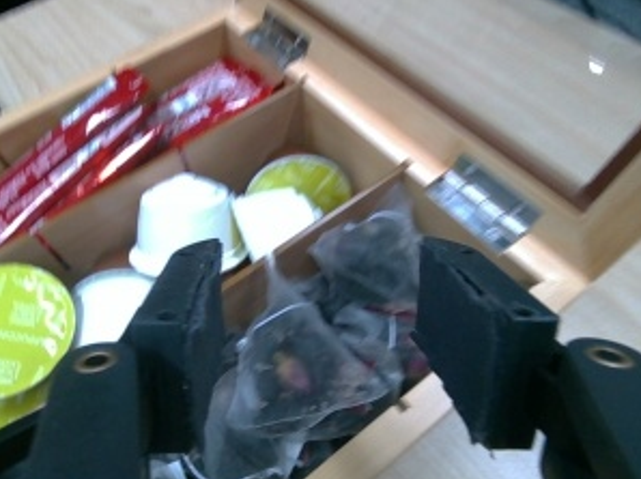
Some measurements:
Operator: If the robot pushed the box lid located at (568, 127) sideways toward the cup located at (186, 205), would it push to the right or left, as seen by the camera?
Robot: left
Operator: Sorting objects by depth in ascending order, with depth measured from the camera, which comes last, the box lid located at (568, 127) or the hinge located at (482, 202)?
Robot: the box lid
Operator: Should I advise someone starting from the cup located at (186, 205) to search to the left in the image for the box lid located at (568, 127)?
Robot: no
Operator: For the quickest grab of the hinge located at (482, 202), should the gripper parked at the left or right edge of the picture be used?
Robot: right
Operator: In a vertically flipped version of this photo, is the hinge located at (482, 202) on the right or left?
Robot: right
